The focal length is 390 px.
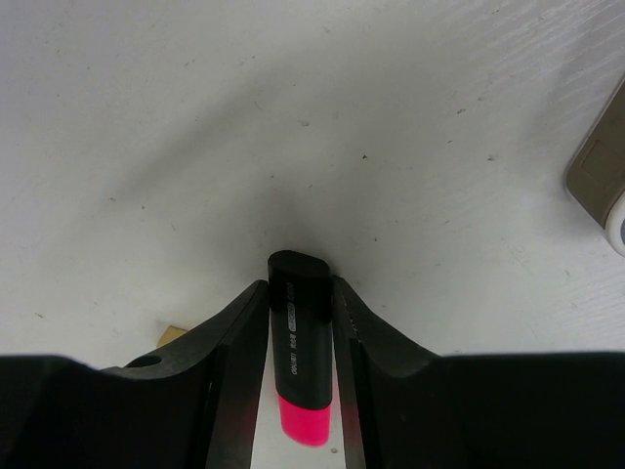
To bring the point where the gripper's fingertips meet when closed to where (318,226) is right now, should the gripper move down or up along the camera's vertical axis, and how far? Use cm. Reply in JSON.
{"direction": "up", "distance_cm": 2.3}

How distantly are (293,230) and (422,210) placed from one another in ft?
0.15

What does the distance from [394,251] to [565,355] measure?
0.349 feet

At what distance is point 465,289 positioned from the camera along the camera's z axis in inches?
5.67

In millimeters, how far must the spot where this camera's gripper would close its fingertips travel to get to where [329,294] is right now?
12

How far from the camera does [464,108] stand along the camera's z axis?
10.9cm

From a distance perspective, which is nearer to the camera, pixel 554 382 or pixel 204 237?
pixel 554 382

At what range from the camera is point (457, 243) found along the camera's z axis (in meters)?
0.13

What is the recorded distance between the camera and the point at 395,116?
0.373 feet

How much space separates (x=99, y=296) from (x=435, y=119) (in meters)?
0.16

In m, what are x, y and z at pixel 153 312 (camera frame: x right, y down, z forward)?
(-0.075, 0.035, 0.179)

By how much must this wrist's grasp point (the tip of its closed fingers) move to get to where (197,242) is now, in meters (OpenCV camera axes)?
(-0.041, -0.017, 0.003)

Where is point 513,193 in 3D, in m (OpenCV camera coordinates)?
(0.063, -0.014, 0.121)

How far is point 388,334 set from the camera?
0.09 metres

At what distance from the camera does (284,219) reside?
140mm

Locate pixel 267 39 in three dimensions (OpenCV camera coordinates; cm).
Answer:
(-1.3, -5.5, 10.7)

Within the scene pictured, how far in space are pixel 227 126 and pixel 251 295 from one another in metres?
0.05

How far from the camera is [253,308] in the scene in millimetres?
112

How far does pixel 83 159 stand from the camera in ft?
0.46

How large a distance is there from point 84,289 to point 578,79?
0.669ft

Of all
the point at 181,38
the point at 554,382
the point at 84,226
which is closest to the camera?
the point at 554,382

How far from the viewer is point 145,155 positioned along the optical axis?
0.439ft

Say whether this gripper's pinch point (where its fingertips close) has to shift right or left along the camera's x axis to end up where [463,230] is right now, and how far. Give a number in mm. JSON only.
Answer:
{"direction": "right", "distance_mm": 56}

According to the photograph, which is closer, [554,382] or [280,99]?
[554,382]

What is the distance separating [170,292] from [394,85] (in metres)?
0.12

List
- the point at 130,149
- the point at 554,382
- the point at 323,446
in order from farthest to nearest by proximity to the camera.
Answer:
the point at 323,446 → the point at 130,149 → the point at 554,382

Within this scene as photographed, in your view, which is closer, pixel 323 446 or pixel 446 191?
pixel 446 191
